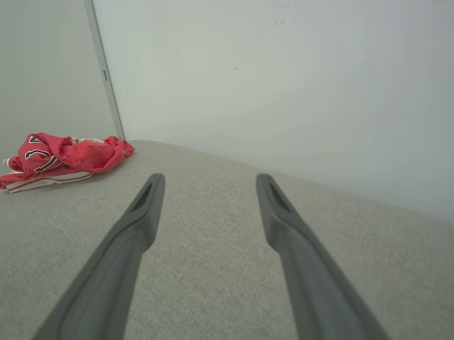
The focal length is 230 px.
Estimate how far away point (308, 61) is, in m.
0.472
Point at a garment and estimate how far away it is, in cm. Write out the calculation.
Location: (62, 157)
Opposite edges: (59, 137), (67, 183)
Size in pixels = sqrt((67 - 59)^2 + (183 - 137)^2) = 47 px
True size: about 8.1 cm
Distance = focal length * true size / size in pixels = 230 * 8.1 / 47 = 39.6 cm
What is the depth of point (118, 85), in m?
0.931
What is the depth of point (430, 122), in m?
0.384
